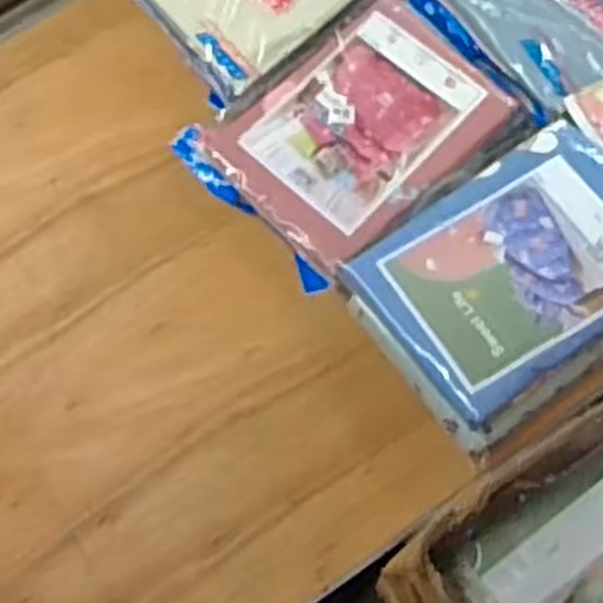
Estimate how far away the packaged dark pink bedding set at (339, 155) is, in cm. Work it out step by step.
Opposite edges: (257, 211), (460, 53)
Actual size ≈ 34.4 cm
Size in the image = √((460 − 257)² + (211 − 53)²) = 257 px
Focal length ≈ 910 px
Distance = focal length × actual size ÷ size in the image = 910 × 34.4 ÷ 257 = 121.8 cm
